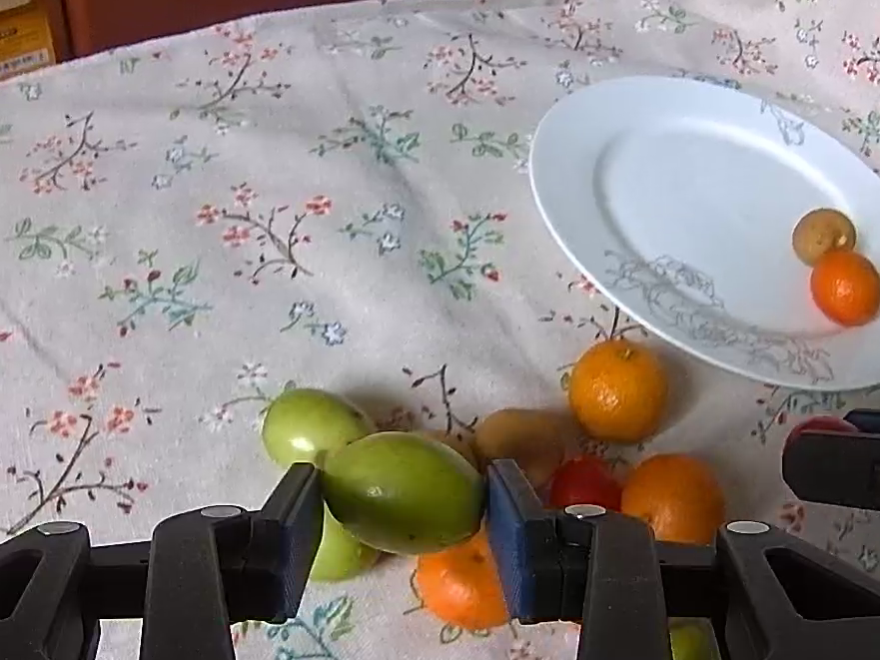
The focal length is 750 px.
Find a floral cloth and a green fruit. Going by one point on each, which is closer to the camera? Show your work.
Floral cloth: pixel (66, 289), depth ≈ 26.4 cm
Green fruit: pixel (405, 491), depth ≈ 14.1 cm
Comparison: 14.1 < 26.4
Closer: green fruit
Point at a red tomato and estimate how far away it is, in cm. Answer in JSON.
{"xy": [582, 477], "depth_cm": 21.1}
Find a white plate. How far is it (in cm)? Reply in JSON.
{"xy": [670, 190], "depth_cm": 32.7}
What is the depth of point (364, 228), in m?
0.294
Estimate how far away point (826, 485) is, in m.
0.160
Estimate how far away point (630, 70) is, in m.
0.391
